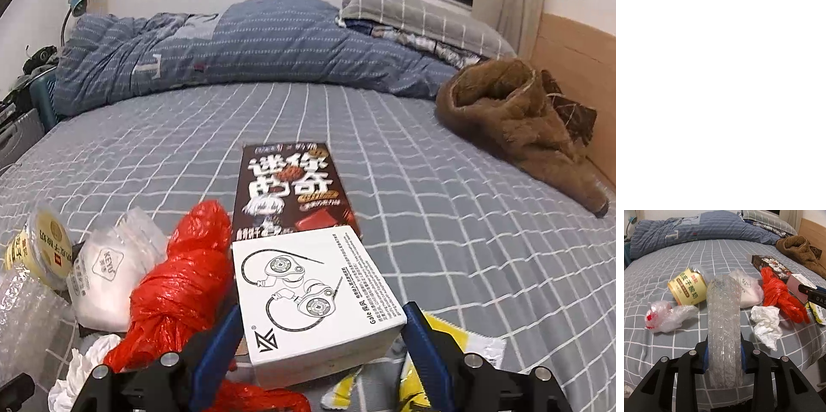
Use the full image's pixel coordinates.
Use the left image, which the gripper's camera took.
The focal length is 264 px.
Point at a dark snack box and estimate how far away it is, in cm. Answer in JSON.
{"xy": [293, 188], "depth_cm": 20.8}
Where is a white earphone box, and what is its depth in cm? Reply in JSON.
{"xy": [314, 296], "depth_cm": 11.4}
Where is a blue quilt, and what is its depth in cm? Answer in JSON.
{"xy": [233, 56], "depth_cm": 58.2}
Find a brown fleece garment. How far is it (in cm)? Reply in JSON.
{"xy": [519, 116], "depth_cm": 37.6}
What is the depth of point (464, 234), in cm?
26.1
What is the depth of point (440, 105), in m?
0.518
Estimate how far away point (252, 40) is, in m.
0.563
